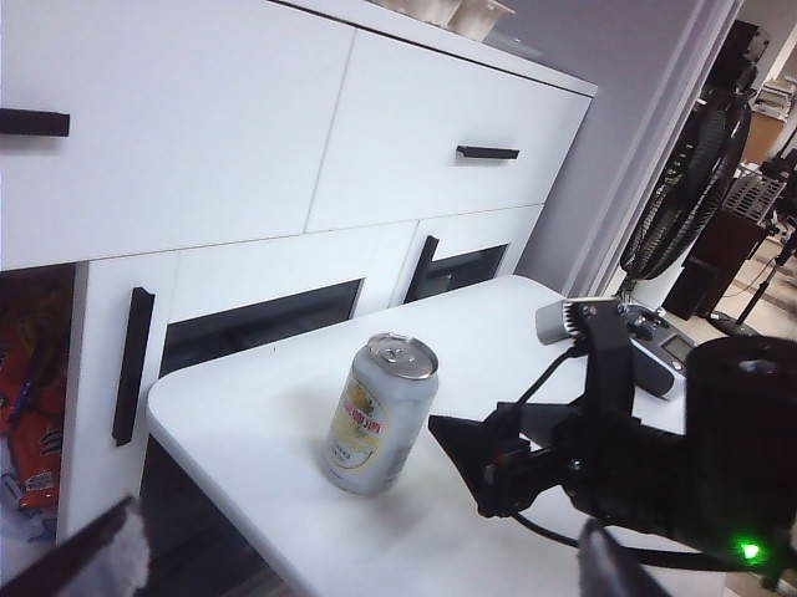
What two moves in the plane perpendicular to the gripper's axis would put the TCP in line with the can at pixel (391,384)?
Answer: left: 0.005 metres; down: 0.160 metres
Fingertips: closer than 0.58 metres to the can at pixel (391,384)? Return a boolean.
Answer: true
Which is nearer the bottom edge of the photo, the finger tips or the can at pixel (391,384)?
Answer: the finger tips
